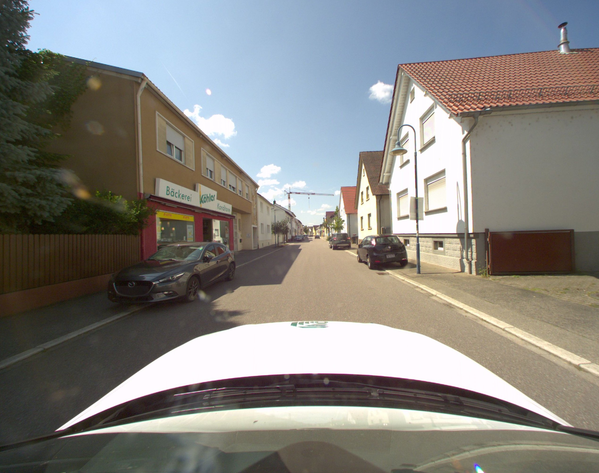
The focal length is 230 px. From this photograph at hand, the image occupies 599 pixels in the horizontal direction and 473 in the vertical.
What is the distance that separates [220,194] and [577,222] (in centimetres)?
1757

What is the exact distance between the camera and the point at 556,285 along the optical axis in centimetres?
547

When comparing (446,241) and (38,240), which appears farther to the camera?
(446,241)

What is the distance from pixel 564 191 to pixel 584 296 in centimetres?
413

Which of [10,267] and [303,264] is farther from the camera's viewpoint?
[303,264]

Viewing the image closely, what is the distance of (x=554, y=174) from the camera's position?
6960 mm

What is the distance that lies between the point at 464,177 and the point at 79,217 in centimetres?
1171

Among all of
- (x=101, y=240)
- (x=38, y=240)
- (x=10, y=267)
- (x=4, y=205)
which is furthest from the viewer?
(x=101, y=240)

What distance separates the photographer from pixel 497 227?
23.5 ft

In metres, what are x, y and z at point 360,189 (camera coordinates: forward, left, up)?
(25.49, -6.87, 5.22)

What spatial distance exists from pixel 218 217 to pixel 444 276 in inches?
545

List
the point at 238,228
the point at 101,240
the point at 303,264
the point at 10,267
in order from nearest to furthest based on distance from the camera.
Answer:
the point at 10,267 → the point at 101,240 → the point at 303,264 → the point at 238,228

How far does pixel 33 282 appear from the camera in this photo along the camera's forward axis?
17.7ft

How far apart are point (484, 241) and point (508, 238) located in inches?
26.0

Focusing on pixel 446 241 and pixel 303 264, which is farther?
pixel 303 264

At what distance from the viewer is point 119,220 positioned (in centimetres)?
716

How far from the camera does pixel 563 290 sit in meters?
5.13

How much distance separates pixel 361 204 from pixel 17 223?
79.3 ft

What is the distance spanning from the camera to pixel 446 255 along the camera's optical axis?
8924 millimetres

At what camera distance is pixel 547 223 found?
22.9 ft

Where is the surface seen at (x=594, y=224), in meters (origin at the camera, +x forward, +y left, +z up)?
(6.84, -9.17, 0.38)

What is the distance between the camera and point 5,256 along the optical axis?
16.0ft

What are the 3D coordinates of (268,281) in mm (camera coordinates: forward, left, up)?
(7845, 1038, -1504)
